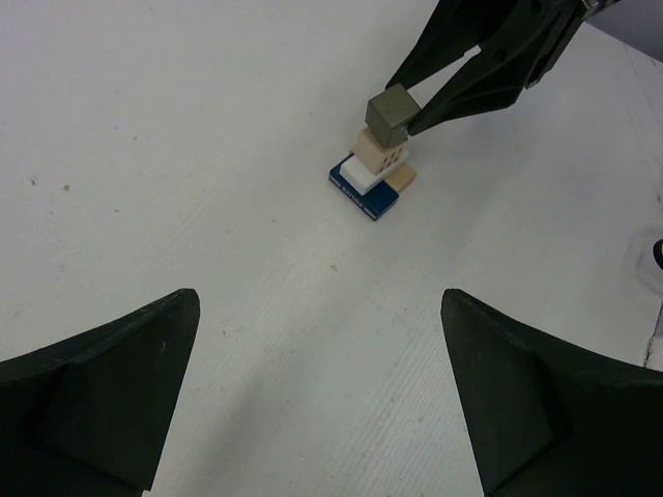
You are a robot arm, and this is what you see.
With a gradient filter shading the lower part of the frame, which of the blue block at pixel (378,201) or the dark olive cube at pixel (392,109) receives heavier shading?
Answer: the blue block
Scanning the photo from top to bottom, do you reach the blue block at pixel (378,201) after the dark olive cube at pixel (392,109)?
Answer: yes
